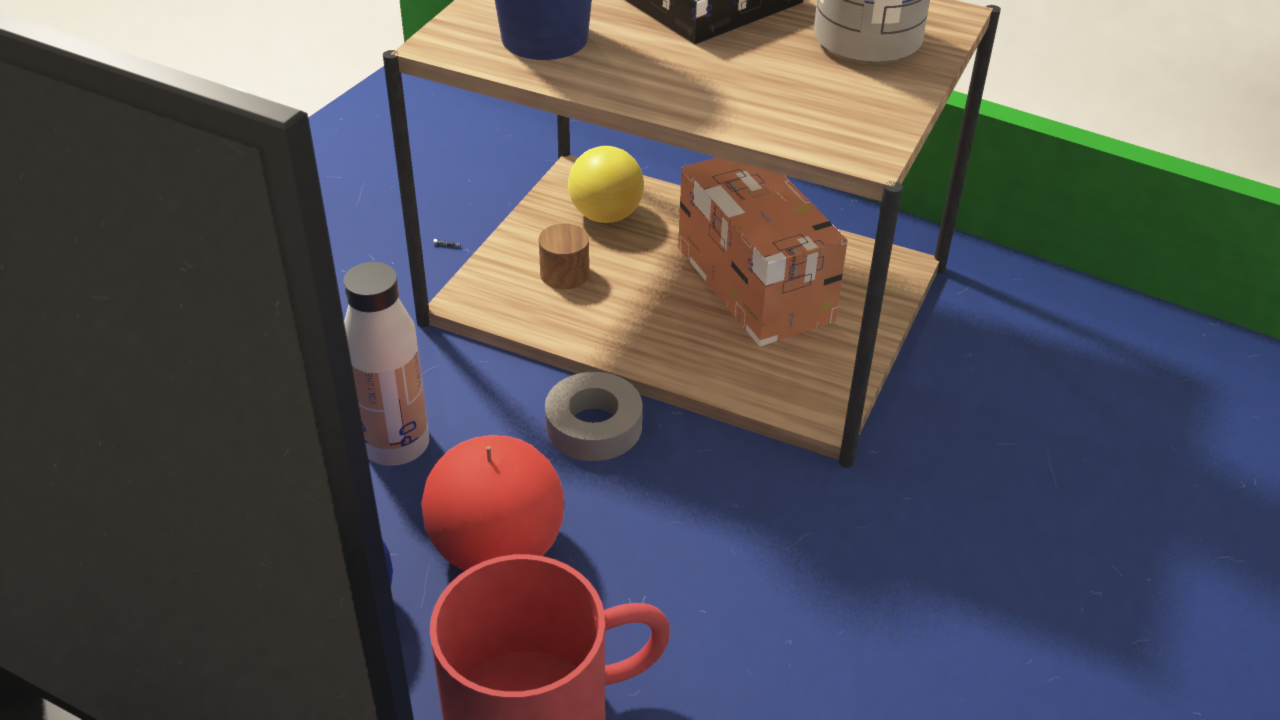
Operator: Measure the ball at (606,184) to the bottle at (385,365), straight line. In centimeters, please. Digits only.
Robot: 26.0
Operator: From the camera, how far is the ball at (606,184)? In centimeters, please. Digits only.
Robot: 98.1
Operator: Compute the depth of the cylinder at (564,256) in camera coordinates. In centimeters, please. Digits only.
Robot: 94.3
